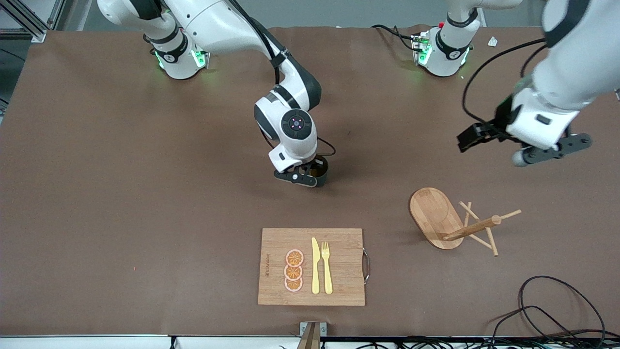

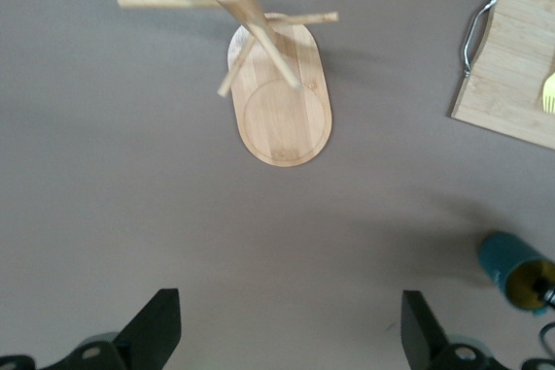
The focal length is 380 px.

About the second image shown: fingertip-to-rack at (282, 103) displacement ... 1.4 in left, then 4.9 in up, then 15.5 in forward.
